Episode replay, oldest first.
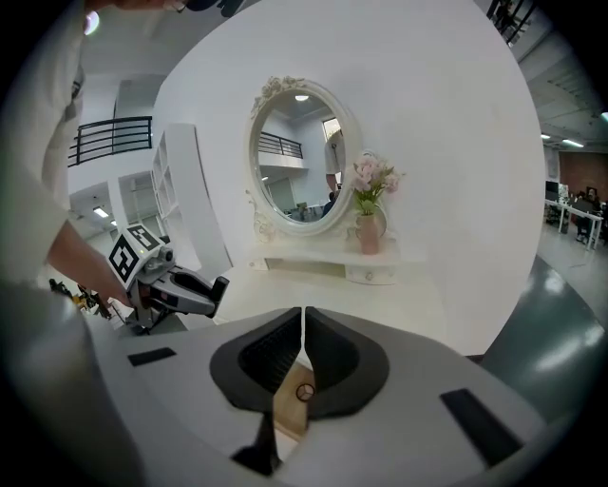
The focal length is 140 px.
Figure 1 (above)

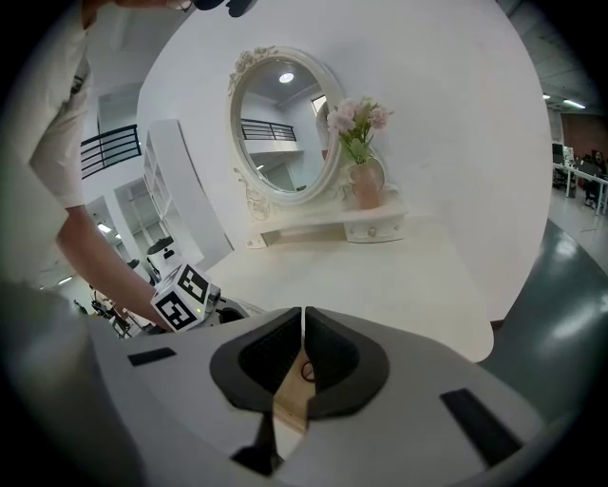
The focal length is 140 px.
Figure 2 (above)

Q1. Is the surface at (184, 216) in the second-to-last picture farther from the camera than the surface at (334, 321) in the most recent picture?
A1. Yes.

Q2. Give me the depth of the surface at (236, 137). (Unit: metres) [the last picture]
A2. About 0.561 metres.

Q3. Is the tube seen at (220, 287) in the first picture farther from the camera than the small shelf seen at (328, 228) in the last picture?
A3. No.

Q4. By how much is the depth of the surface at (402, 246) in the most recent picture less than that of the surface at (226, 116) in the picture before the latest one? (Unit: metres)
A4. 0.278 metres.

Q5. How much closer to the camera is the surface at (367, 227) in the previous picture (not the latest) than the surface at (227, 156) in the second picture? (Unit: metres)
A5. 0.226 metres.

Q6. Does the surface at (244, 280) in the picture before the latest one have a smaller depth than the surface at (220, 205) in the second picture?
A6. Yes.

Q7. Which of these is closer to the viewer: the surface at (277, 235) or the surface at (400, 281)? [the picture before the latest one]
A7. The surface at (400, 281).

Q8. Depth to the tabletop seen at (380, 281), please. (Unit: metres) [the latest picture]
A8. About 0.285 metres.

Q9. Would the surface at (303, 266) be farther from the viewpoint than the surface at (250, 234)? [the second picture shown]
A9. No.

